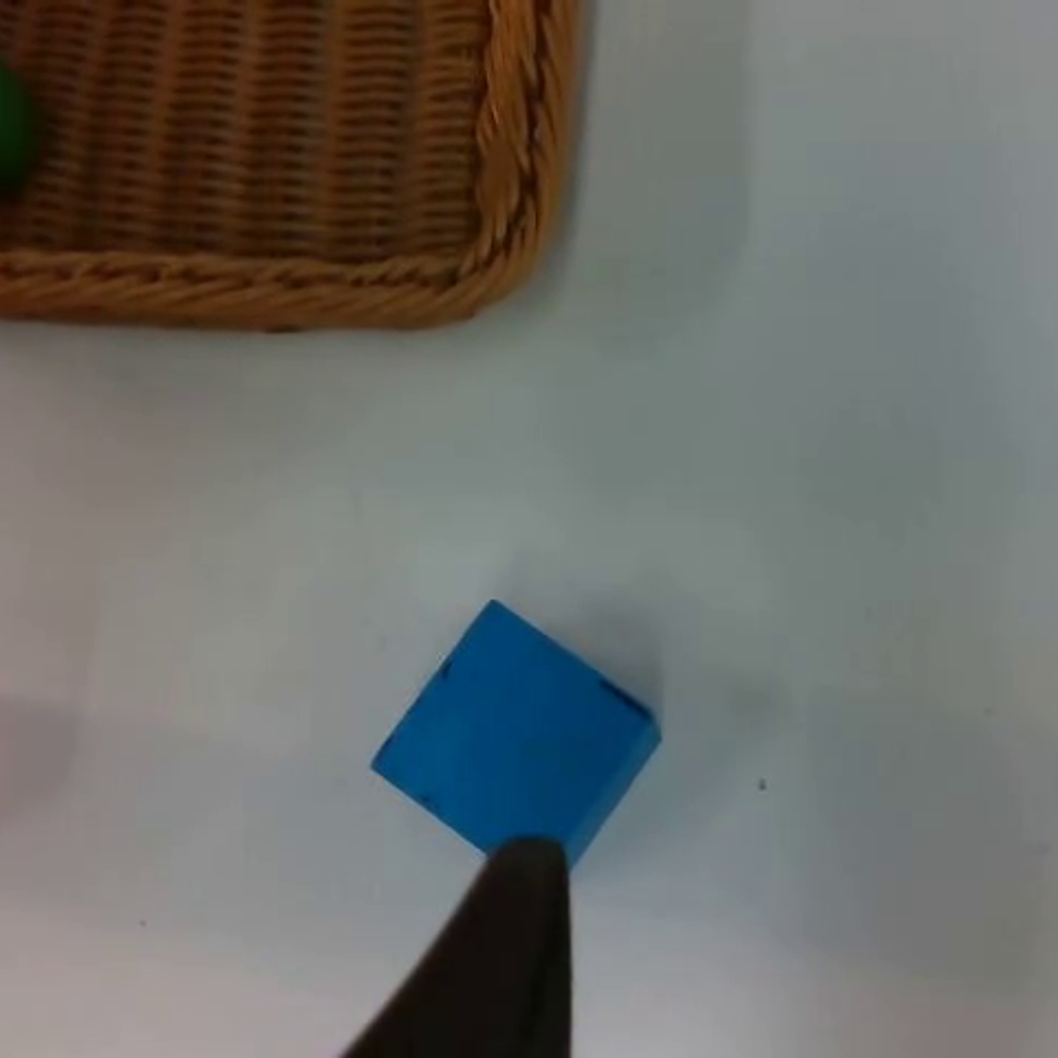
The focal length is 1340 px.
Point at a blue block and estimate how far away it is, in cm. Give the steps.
Location: (521, 743)
Edges: (431, 682), (609, 811)
Size in the image = √((609 - 431)² + (811 - 682)²) = 220 px
True size ≈ 5.4 cm
Depth = focal length · true size / size in the image = 1340 · 5.4 / 220 = 32.9 cm
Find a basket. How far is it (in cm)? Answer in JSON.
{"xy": [265, 164], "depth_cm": 40.1}
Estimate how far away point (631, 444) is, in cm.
38.7
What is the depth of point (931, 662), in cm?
36.4
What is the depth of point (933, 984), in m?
0.343
